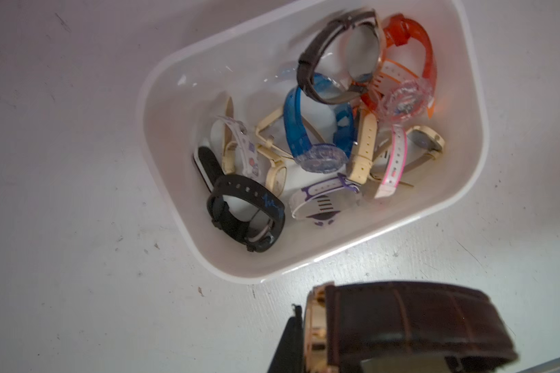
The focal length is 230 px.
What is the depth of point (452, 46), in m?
0.176
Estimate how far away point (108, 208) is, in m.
0.224
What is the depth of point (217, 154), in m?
0.221
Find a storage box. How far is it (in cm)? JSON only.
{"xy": [235, 63], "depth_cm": 18.6}
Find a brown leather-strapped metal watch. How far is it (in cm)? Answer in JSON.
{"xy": [392, 334], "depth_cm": 6.5}
